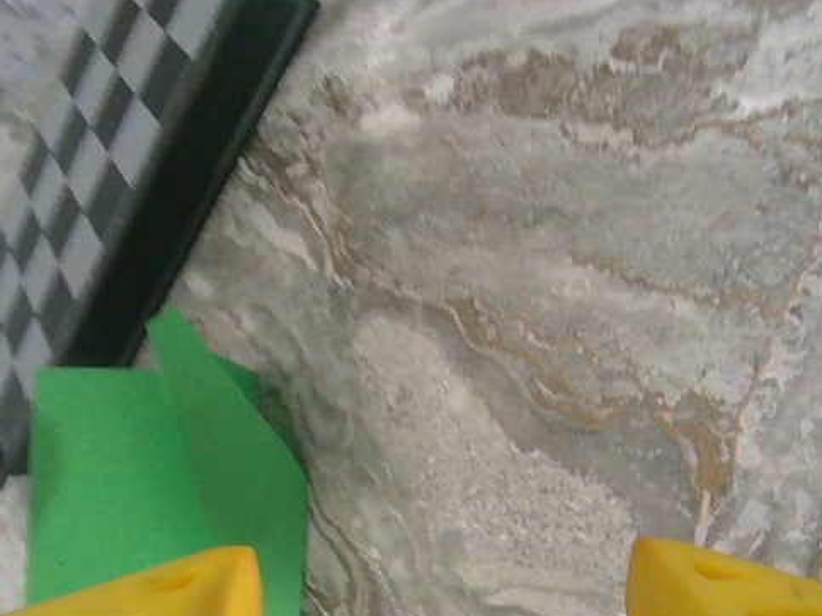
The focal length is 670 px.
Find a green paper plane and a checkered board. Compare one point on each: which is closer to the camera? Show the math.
Green paper plane: at (148, 460), depth: about 29.1 cm
Checkered board: at (114, 138), depth: about 38.8 cm
Comparison: 29.1 < 38.8
Closer to the camera: green paper plane
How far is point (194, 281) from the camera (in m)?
0.389
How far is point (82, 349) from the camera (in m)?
0.395
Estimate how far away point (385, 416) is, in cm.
28.2
